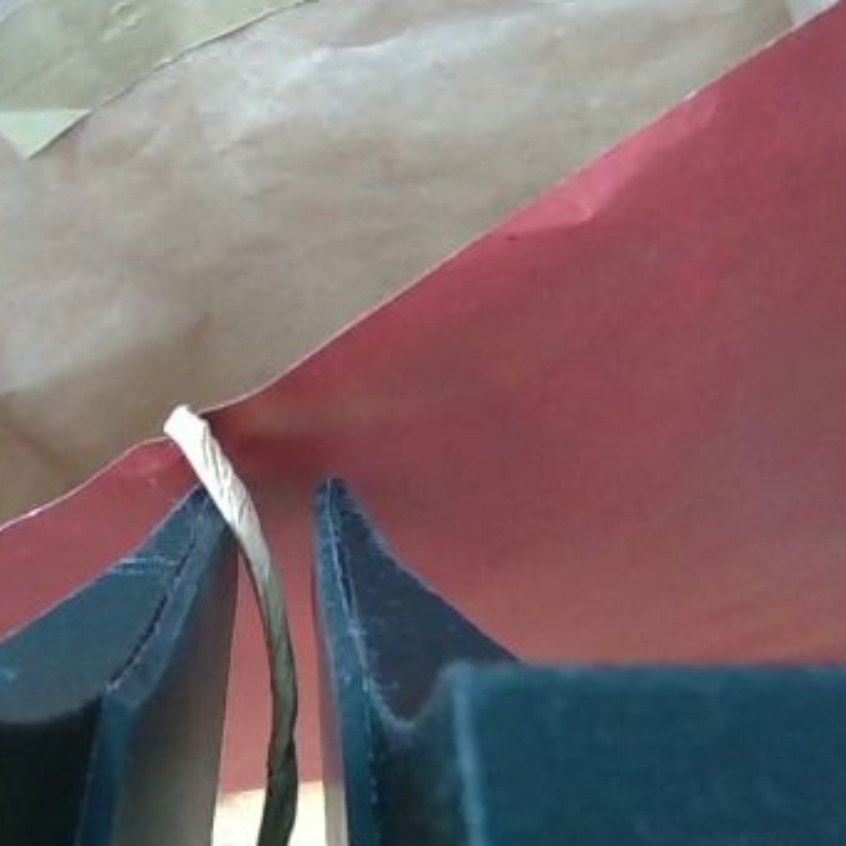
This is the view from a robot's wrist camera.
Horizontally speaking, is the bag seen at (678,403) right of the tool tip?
Yes.
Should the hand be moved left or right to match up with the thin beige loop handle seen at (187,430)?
left
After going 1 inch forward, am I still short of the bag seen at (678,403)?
No.
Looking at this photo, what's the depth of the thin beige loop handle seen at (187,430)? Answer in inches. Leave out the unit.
5.2
